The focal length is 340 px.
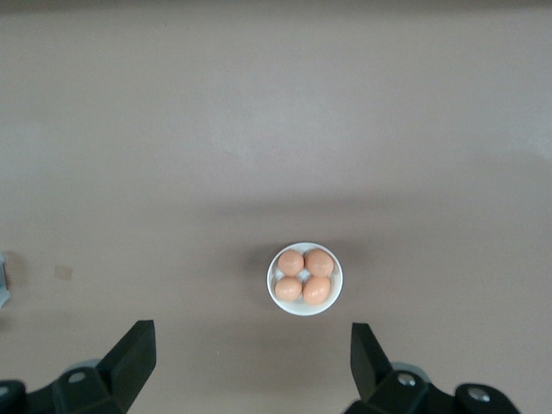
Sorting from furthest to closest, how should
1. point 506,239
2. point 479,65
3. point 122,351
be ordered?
point 506,239 → point 479,65 → point 122,351

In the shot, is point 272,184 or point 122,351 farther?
point 272,184

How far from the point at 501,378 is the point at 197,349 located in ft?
1.818

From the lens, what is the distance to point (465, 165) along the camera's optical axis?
552 mm

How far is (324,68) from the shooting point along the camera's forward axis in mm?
531

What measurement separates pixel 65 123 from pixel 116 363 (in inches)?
21.74

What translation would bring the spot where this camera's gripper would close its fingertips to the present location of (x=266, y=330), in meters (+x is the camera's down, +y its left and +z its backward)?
(0.157, 0.011, -0.427)

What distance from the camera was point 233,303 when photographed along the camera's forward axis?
0.584 metres

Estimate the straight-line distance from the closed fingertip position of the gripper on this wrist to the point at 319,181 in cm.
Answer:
41.3

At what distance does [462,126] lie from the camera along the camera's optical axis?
543 mm

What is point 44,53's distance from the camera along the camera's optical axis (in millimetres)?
528

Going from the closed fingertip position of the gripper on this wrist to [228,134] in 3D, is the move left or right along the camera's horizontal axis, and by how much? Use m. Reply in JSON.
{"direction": "left", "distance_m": 0.071}

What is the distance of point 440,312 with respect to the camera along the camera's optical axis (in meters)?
0.587

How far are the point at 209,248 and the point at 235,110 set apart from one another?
23.4 centimetres

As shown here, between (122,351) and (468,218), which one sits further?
(468,218)

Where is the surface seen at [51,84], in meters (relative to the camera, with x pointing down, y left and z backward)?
(-0.201, 0.366, -0.534)

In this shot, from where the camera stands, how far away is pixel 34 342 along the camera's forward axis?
1.946 feet

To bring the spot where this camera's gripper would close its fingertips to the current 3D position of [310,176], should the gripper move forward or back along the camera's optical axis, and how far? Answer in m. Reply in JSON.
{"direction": "forward", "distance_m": 0.391}

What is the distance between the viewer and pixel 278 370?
0.601 m

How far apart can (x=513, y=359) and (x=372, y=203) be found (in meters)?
0.391

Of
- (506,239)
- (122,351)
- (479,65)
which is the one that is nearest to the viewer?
(122,351)

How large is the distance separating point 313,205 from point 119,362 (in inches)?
18.25

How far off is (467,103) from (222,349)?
590 mm

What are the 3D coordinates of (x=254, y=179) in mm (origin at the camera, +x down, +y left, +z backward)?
(-47, 39, -555)

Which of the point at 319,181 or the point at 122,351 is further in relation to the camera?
the point at 319,181

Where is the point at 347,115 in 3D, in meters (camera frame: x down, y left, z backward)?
(-0.151, -0.112, -0.541)

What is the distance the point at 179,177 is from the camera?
1.818 ft
